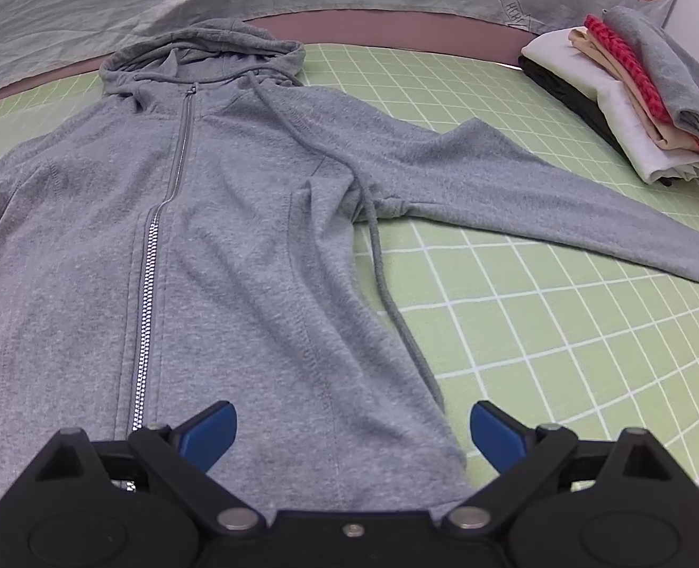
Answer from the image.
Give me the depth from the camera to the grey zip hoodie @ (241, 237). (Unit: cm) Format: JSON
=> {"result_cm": 22.3}
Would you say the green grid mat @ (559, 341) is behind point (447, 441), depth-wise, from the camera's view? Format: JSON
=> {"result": true}
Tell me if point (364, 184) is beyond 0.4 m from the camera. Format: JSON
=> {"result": false}
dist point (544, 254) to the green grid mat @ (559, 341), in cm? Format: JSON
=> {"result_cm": 8.4}
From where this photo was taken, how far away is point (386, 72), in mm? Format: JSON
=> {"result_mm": 493}
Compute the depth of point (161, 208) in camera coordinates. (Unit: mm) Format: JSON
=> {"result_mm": 238}
